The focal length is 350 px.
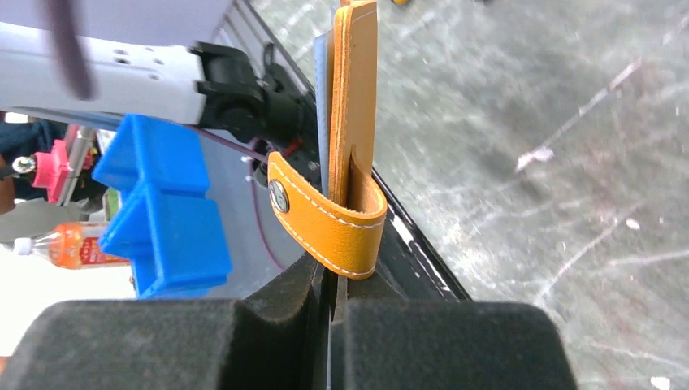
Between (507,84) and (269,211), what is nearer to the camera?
(507,84)

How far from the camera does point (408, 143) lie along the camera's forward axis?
37.2cm

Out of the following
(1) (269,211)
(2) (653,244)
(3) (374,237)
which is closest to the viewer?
(3) (374,237)

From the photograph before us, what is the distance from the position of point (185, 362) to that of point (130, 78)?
353mm

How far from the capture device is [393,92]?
1.277 feet

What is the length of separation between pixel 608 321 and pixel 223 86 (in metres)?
0.38

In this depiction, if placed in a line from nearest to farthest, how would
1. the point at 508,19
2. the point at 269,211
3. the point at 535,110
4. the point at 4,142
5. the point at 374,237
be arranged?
the point at 374,237 < the point at 535,110 < the point at 508,19 < the point at 269,211 < the point at 4,142

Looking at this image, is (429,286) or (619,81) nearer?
(619,81)

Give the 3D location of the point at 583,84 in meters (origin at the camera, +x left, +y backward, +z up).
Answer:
(-0.184, -0.276, 0.086)

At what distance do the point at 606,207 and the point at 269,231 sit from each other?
0.39 m

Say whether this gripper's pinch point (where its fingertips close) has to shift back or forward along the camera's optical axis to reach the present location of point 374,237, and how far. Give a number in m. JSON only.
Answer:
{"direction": "back", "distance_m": 0.060}

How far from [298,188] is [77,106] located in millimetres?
327

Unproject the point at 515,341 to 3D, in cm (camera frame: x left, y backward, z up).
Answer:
(-1.4, -3.0, -1.3)

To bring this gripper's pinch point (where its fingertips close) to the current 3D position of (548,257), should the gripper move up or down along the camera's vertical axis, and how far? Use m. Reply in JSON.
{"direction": "down", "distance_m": 0.033}

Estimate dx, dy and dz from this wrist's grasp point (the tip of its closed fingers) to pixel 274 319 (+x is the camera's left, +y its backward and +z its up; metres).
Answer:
(0.003, 0.109, 0.004)

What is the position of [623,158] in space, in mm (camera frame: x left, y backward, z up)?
(-200, -257, 25)

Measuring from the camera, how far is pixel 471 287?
0.32 meters

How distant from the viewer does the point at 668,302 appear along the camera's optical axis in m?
0.23

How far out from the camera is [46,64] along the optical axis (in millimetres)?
276

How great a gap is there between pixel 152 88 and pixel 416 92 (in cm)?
25.6

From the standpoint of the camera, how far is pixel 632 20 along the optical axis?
10.24 inches

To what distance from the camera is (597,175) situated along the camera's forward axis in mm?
265

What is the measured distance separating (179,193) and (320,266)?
0.52 metres

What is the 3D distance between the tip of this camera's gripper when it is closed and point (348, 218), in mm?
66

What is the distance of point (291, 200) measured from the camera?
3.61 inches

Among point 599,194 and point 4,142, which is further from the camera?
point 4,142

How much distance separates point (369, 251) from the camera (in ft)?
0.30
